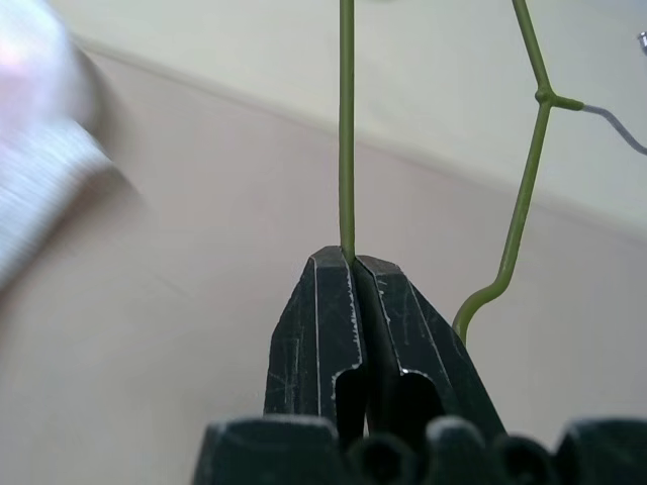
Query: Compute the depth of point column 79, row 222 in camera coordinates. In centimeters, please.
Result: Around 18.3 centimetres.
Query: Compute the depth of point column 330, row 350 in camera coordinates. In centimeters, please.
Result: Around 6.1 centimetres.
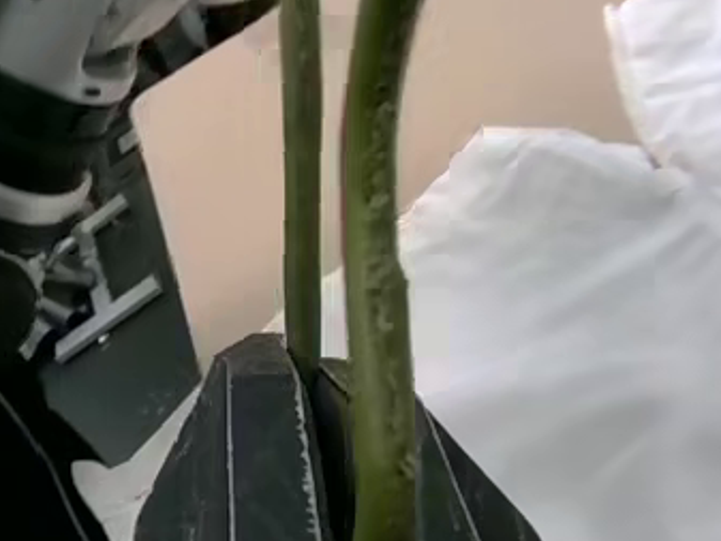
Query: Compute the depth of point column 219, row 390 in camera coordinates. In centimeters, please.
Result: Around 7.5 centimetres.
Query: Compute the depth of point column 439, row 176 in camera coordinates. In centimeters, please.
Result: Around 40.6 centimetres.
